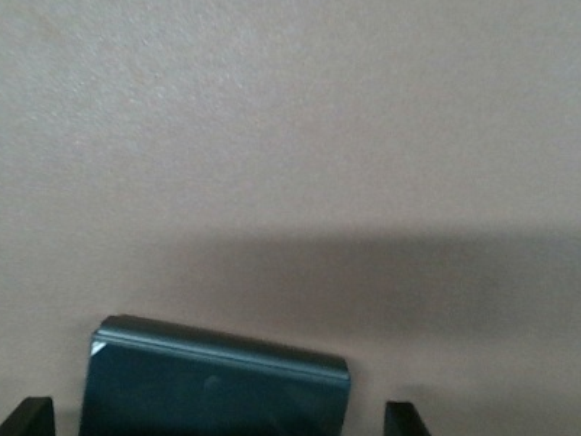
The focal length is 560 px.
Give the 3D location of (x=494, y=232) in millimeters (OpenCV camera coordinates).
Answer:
(58, 4, 164)

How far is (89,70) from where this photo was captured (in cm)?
15.8

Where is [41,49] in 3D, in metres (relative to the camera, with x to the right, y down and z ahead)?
(-0.072, -0.049, 0.157)

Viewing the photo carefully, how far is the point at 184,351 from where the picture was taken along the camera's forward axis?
0.15 meters

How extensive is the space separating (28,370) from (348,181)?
0.365 feet

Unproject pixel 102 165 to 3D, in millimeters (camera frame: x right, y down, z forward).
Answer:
(-55, -15, 161)

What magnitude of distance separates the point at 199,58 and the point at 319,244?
63mm

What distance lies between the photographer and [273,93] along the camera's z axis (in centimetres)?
16.0

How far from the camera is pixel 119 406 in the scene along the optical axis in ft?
0.50

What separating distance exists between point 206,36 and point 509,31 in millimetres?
85

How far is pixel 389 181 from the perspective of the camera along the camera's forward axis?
162 mm

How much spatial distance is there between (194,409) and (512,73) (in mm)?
129

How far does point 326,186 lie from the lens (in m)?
0.16

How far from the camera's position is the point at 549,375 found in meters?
0.17

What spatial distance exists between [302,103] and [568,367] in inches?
4.31

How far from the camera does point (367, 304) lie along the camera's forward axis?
0.17 m

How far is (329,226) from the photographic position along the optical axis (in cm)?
16.3

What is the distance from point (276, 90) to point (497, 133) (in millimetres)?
64
